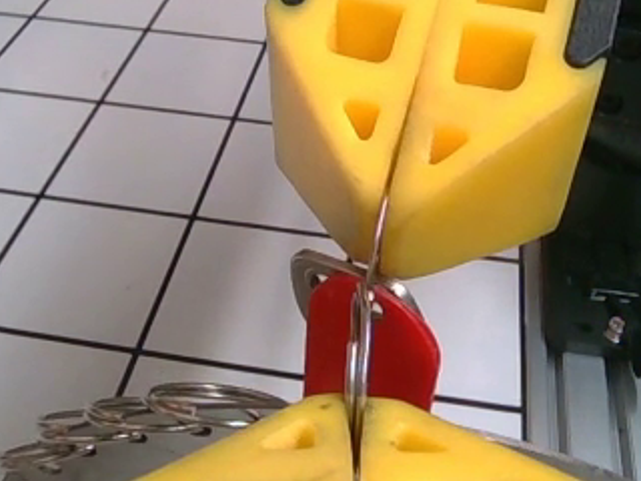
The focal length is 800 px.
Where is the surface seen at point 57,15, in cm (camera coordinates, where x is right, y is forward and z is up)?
(-22.1, 65.0, 18.9)

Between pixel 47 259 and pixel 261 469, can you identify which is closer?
pixel 261 469

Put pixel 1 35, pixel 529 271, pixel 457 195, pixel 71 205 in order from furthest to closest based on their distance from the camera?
pixel 1 35 → pixel 71 205 → pixel 529 271 → pixel 457 195

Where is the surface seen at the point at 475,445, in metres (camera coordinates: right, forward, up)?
(0.015, 0.081, -0.020)

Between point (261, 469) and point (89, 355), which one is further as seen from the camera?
point (89, 355)

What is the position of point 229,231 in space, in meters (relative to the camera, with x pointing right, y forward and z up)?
(-0.055, 0.483, 0.006)

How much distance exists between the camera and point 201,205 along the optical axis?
19.60 inches

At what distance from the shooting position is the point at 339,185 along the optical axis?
0.357ft

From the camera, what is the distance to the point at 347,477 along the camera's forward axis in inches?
2.94

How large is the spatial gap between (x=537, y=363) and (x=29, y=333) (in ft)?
0.881

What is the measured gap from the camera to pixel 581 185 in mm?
431

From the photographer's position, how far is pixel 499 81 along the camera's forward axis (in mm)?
116

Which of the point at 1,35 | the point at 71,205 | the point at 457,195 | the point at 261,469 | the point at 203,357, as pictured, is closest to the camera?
the point at 261,469

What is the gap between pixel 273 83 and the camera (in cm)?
12.1

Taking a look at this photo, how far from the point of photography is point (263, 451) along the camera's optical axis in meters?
0.080

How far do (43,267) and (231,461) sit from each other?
41.2cm

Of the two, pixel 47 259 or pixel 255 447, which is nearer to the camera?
pixel 255 447

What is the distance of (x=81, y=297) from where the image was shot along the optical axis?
447 mm

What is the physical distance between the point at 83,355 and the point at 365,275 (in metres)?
0.341

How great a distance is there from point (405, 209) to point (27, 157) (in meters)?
0.474

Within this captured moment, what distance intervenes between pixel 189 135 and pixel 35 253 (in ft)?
0.439

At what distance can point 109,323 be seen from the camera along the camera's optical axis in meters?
0.435
